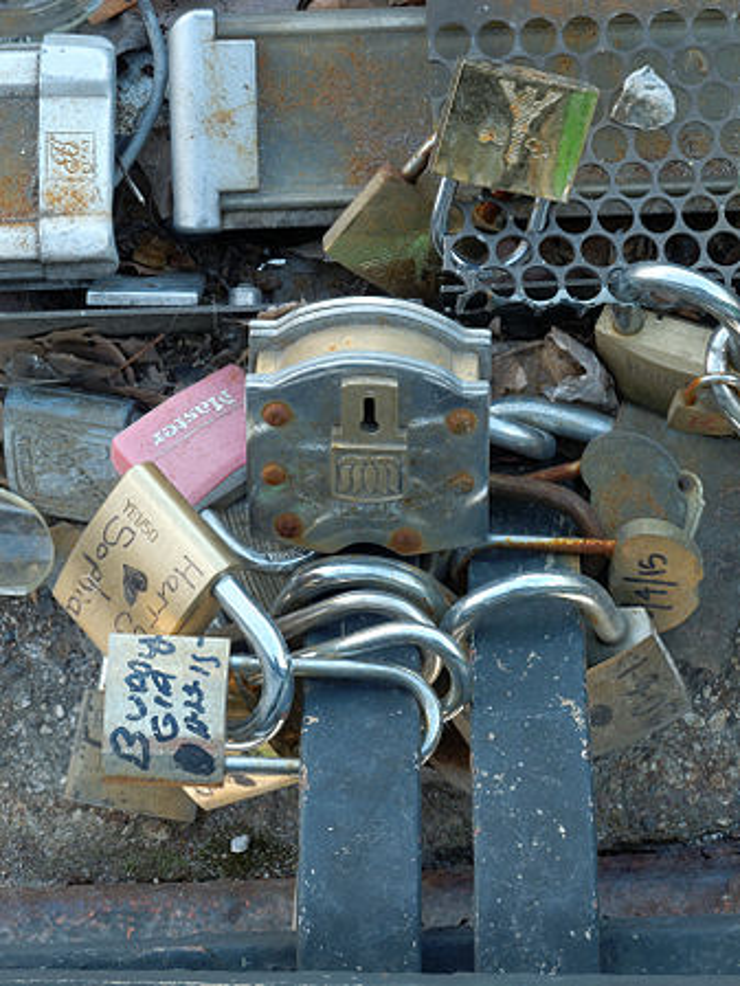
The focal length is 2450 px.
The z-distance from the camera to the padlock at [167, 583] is 0.883m.
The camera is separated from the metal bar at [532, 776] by 0.866m.
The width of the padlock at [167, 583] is 0.058m.
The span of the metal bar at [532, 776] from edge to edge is 0.040m.
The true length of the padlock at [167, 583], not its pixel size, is 0.097m.
